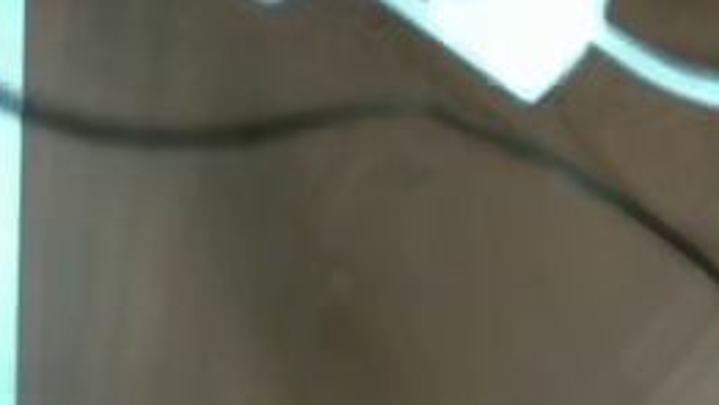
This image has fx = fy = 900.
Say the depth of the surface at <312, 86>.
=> Approx. 42.3 centimetres.
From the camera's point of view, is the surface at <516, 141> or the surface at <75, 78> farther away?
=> The surface at <75, 78>.
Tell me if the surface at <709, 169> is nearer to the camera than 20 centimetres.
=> No.
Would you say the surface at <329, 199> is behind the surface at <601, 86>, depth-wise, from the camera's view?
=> Yes.
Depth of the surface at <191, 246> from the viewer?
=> Approx. 54.8 centimetres.
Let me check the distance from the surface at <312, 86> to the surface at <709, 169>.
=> Approx. 18.9 centimetres.
